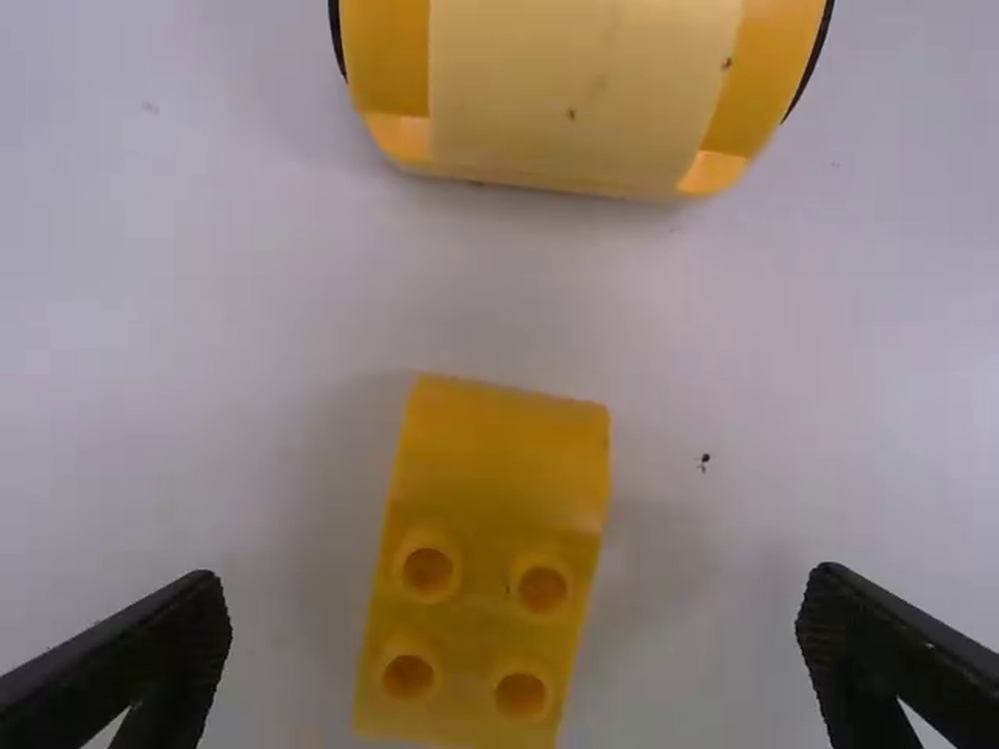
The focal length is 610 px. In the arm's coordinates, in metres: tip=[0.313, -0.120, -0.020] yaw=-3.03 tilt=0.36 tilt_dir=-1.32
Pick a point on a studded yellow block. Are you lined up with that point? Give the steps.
Studded yellow block: pixel (492, 579)
Spot straight below the gripper: (516, 601)
Error right in the picture ≈ -0.003 m
Error up in the picture ≈ 0.007 m
Picture right, in the arm's axes = (cos(yaw), sin(yaw)) = (cos(-3.03), sin(-3.03)) = (-0.994, -0.111)
Picture up, in the arm's axes = (-sin(yaw), cos(yaw)) = (0.111, -0.994)
Move = error right · picture right + error up · picture up = -0.003 · (-0.994, -0.111) + 0.007 · (0.111, -0.994) = (0.004, -0.007) m
Target = tip + move = (0.313, -0.120) + (0.004, -0.007) = (0.317, -0.127) m
Distance to move = √(0.004² + (-0.007)²) = 0.008 m
Lined up (within 0.02 m)? 0.008 < 0.02, so yes
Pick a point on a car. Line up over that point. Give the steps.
Car: pixel (578, 94)
Spot straight below the gripper: (516, 601)
Error right in the picture ≈ 0.008 m
Error up in the picture ≈ 0.068 m
Picture right, in the arm's axes = (cos(yaw), sin(yaw)) = (cos(-3.03), sin(-3.03)) = (-0.994, -0.111)
Picture up, in the arm's axes = (-sin(yaw), cos(yaw)) = (0.111, -0.994)
Move = error right · picture right + error up · picture up = 0.008 · (-0.994, -0.111) + 0.068 · (0.111, -0.994) = (0.000, -0.068) m
Target = tip + move = (0.313, -0.120) + (0.000, -0.068) = (0.313, -0.188) m
Distance to move = √(0.000² + (-0.068)²) = 0.068 m
Lined up already (within 0.02 m)? 0.068 ≥ 0.02, so no
